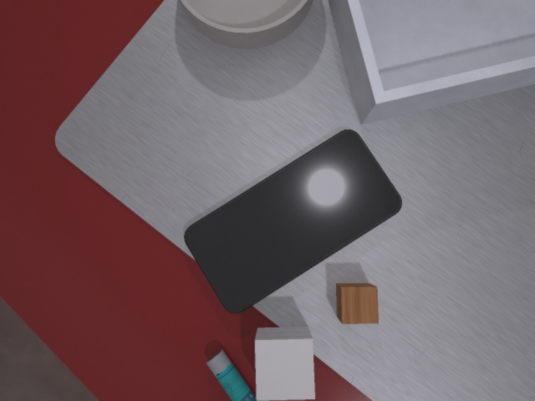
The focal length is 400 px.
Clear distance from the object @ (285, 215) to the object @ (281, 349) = 0.016 metres
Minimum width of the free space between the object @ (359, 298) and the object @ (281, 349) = 0.022 metres
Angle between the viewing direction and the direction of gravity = 6 deg
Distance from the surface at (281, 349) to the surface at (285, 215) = 0.093 metres
